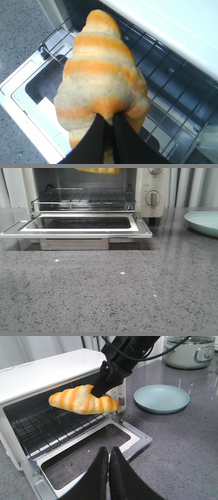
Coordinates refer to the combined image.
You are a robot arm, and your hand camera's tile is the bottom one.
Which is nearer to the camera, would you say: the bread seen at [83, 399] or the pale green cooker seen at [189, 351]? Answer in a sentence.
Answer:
Pretty sure it's the bread.
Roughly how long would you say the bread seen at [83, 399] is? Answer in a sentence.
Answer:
That's around 153 mm.
